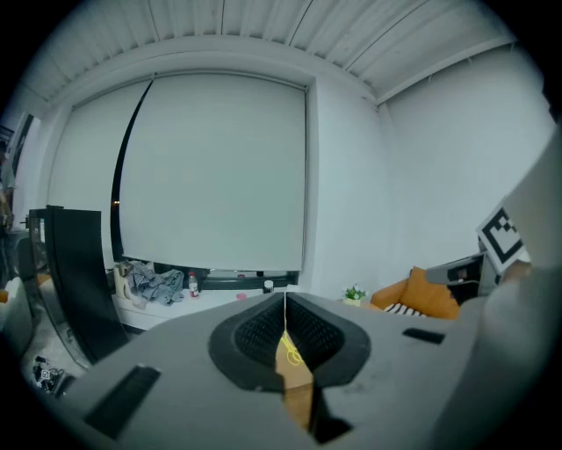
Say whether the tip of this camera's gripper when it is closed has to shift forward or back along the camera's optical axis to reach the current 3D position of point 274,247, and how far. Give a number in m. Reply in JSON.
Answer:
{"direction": "forward", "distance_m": 0.940}

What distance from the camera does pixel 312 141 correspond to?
1.04m

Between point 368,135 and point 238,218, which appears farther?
point 368,135

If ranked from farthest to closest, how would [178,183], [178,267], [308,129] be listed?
[308,129], [178,267], [178,183]

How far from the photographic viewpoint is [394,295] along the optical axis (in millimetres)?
821

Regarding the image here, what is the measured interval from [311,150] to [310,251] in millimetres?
873

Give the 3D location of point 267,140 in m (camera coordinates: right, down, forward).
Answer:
(-0.131, -0.734, 1.017)

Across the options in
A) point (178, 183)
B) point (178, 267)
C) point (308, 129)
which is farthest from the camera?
point (308, 129)

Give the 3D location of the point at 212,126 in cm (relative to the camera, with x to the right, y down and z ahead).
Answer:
(-59.7, -85.3, 89.7)

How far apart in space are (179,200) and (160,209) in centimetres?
19.5

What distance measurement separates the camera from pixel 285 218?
1.07 m

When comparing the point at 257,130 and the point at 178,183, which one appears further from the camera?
the point at 257,130

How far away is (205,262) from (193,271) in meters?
0.16

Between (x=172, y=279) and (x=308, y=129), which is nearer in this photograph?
(x=172, y=279)

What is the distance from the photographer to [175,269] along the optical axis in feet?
3.10

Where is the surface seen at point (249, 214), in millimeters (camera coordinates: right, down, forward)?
(-255, -89, 1005)

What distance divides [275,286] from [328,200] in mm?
931

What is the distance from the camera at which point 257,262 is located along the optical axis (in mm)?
1024

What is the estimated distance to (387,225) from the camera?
119.5 cm

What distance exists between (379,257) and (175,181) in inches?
79.13

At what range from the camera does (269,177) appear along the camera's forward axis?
1.03 meters

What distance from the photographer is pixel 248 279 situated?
1.23 m

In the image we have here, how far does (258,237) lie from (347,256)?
0.76 meters

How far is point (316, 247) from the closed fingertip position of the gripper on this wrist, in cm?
91.3

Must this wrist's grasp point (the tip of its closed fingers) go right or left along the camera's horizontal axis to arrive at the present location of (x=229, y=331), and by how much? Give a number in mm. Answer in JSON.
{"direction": "left", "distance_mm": 33}

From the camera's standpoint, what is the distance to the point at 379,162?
1.16 m

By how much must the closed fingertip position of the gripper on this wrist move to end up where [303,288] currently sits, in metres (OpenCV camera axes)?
(0.177, 0.513, 0.998)
